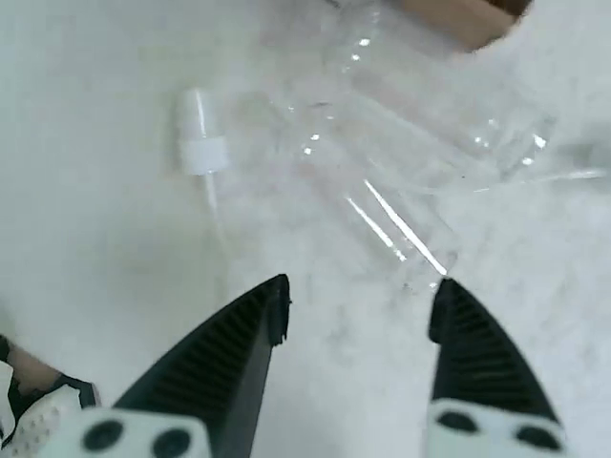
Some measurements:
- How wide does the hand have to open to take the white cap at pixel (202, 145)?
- 0.021 m
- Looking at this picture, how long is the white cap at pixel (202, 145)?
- 0.040 m
